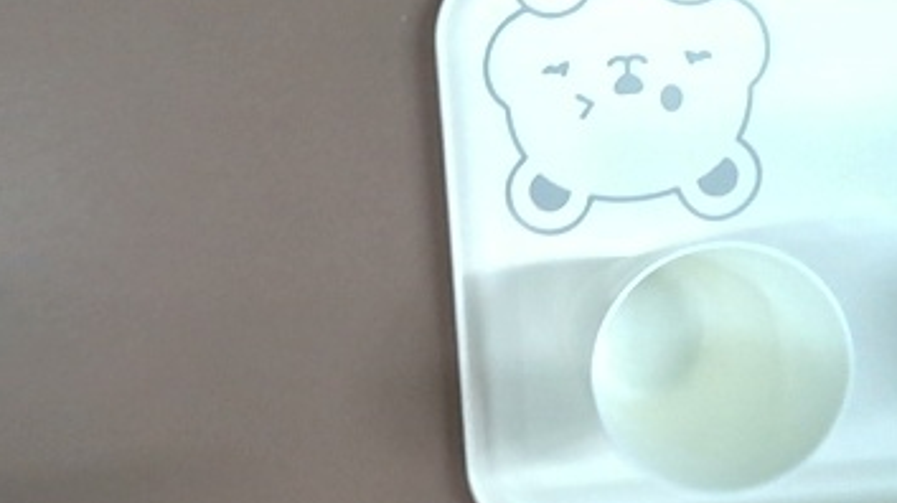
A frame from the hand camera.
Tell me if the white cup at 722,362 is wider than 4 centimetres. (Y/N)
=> Y.
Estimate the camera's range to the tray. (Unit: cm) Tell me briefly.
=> Somewhere near 35.6 centimetres.
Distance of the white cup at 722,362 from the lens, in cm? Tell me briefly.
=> 37.0 centimetres.
